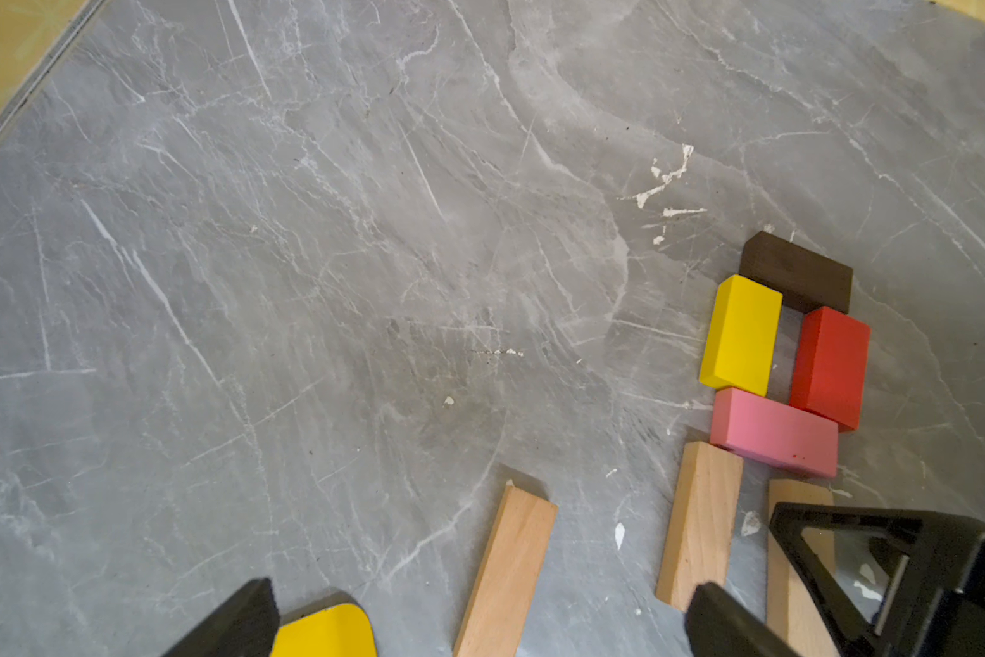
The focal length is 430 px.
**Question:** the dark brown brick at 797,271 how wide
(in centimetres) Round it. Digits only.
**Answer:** 3

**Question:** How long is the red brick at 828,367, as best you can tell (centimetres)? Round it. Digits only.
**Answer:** 6

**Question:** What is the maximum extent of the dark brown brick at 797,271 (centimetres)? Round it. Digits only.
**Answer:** 7

